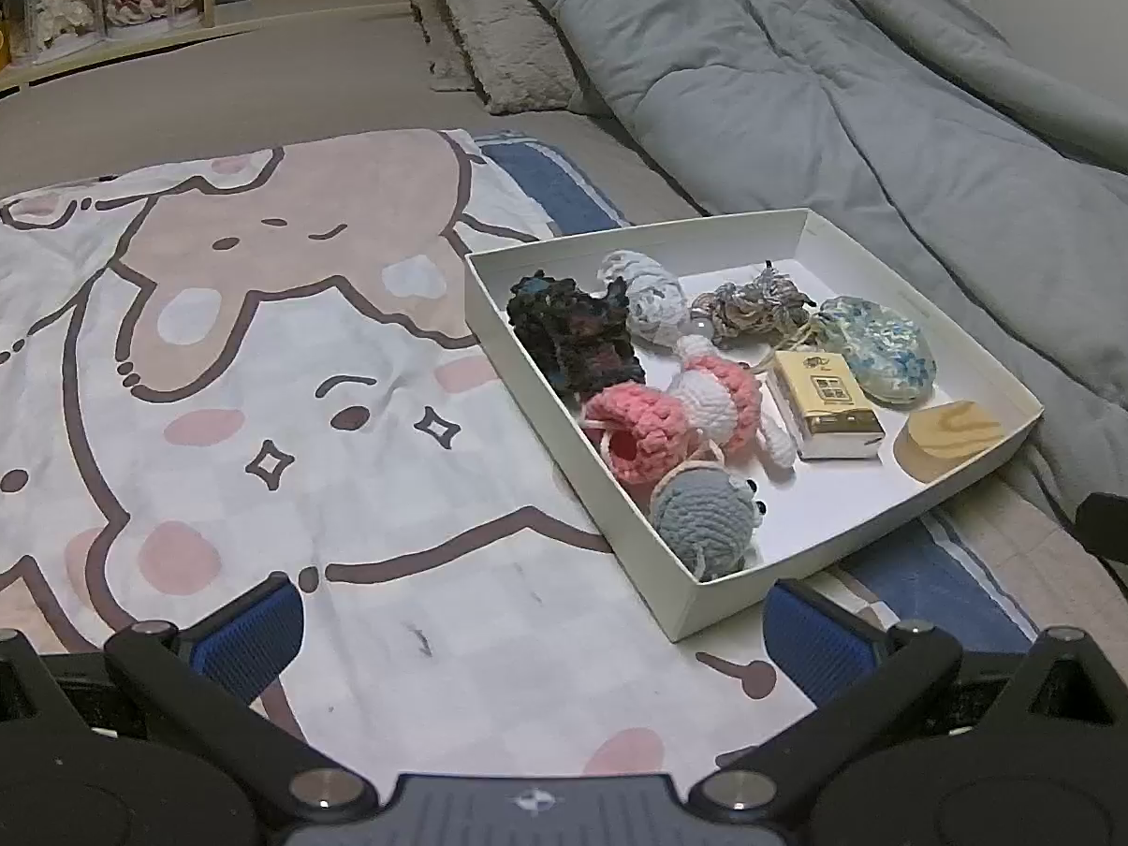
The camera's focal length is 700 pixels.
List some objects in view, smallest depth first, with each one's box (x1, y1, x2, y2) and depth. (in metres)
gray crochet toy: [650, 459, 764, 582], 0.305 m
pink crochet toy: [583, 334, 797, 486], 0.327 m
white box: [466, 210, 1043, 640], 0.369 m
wooden block: [894, 401, 1004, 483], 0.387 m
yellow small box: [769, 350, 885, 459], 0.388 m
white yarn ball: [597, 251, 688, 347], 0.434 m

